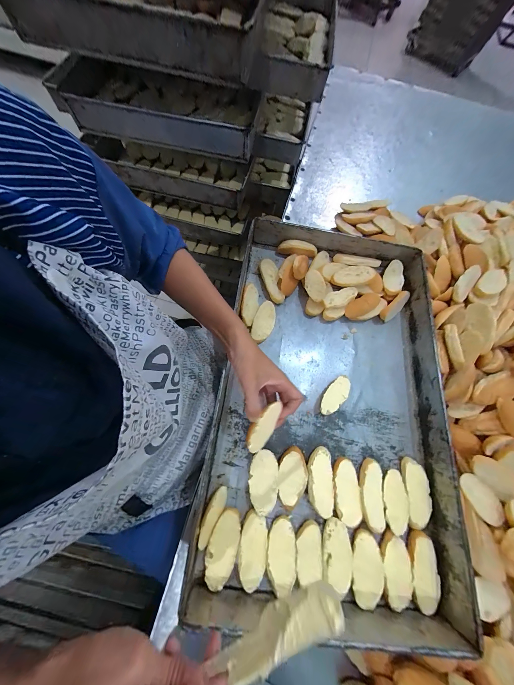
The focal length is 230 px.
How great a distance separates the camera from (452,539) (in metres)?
0.319

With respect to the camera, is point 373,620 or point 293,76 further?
point 293,76

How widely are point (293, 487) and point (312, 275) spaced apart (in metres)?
0.386

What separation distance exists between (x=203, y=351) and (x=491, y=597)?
543 millimetres

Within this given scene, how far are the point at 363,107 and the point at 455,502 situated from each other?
1.047m

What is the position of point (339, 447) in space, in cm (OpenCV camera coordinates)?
(14.1, 18.1, 39.2)

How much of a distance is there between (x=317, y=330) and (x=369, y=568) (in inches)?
14.72

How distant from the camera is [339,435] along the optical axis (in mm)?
398

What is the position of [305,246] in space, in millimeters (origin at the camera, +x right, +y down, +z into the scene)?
(104, -205, 485)

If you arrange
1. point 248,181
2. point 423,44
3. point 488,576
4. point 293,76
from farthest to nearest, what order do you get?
point 423,44 → point 248,181 → point 293,76 → point 488,576

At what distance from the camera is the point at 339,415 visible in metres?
0.411

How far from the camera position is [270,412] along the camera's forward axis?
32.1cm

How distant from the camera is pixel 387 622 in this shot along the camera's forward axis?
29.5 centimetres

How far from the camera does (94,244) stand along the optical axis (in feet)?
0.552

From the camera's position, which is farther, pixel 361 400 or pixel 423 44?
pixel 423 44

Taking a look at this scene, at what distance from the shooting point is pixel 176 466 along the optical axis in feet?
1.167

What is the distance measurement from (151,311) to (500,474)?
1.773 feet

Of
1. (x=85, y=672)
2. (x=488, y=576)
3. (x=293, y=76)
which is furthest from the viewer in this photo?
(x=293, y=76)

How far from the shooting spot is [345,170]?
637mm

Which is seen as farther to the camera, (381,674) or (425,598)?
(425,598)

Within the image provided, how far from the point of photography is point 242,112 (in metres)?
0.440

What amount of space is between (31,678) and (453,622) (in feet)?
1.504

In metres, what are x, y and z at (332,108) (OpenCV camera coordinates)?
(0.231, -0.715, 0.697)
